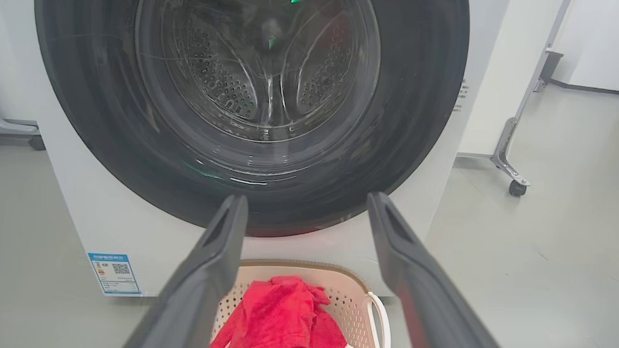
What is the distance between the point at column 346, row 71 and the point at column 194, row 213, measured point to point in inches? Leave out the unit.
11.1
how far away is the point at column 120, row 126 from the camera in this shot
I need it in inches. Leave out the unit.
14.7
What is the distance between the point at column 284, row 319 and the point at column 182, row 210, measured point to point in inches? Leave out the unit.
7.9
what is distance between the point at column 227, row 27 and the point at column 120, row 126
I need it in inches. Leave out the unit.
7.2
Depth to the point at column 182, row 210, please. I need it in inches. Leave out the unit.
16.9
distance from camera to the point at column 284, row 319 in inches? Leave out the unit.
16.2
